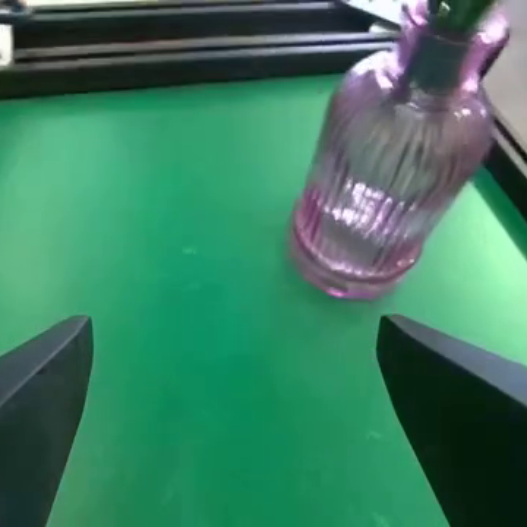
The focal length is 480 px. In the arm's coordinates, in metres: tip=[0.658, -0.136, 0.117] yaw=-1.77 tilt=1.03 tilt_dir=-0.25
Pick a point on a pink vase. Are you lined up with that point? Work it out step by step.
Pink vase: pixel (391, 176)
Spot straight below the gripper: (207, 463)
Offset right in the image ≈ 0.059 m
Offset up in the image ≈ 0.079 m
Image right, in the arm's axes = (cos(yaw), sin(yaw)) = (cos(-1.77), sin(-1.77)) = (-0.198, -0.980)
Image up, in the arm's axes = (-sin(yaw), cos(yaw)) = (0.980, -0.198)
Move = offset right * image right + offset up * image up = 0.059 * (-0.198, -0.980) + 0.079 * (0.980, -0.198) = (0.066, -0.073) m
Goal = tip + move = (0.658, -0.136) + (0.066, -0.073) = (0.724, -0.209) m
Distance to move = sqrt(0.066^2 + (-0.073)^2) = 0.098 m
Lined up (within 0.02 m)? 0.098 >= 0.02, so no
